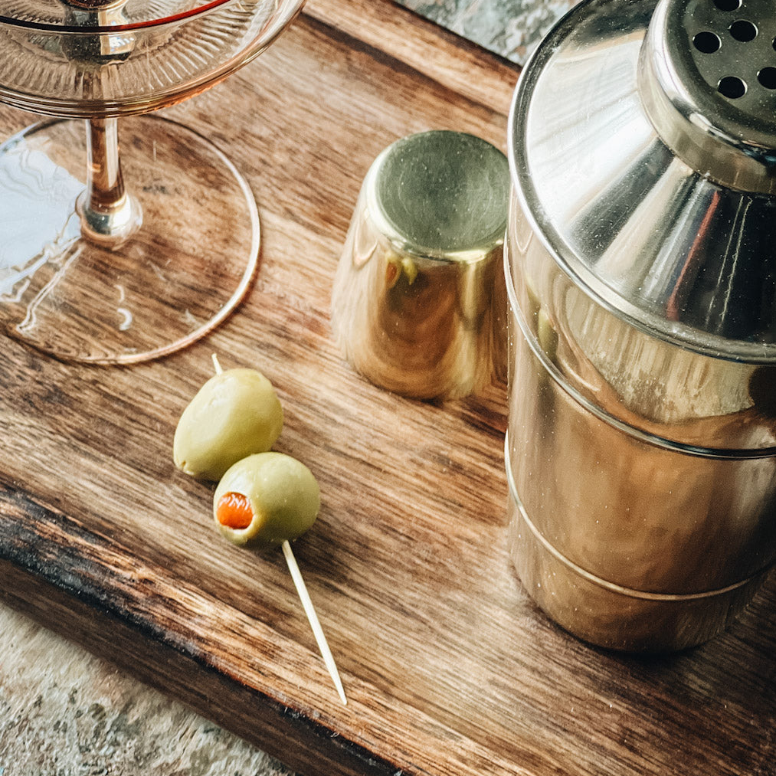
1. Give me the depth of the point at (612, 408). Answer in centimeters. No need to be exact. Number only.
33
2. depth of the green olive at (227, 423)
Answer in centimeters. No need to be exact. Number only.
40
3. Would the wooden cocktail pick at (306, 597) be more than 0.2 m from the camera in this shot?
yes
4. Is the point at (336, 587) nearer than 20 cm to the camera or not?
no
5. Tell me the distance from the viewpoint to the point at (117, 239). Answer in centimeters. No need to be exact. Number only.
45
